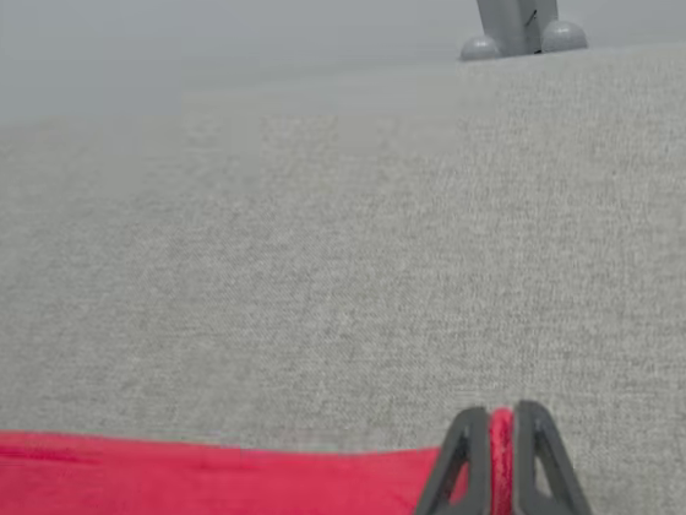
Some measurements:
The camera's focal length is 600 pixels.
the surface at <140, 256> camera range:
0.239m
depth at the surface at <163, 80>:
0.711m
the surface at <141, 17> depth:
0.671m
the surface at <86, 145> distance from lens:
0.337m
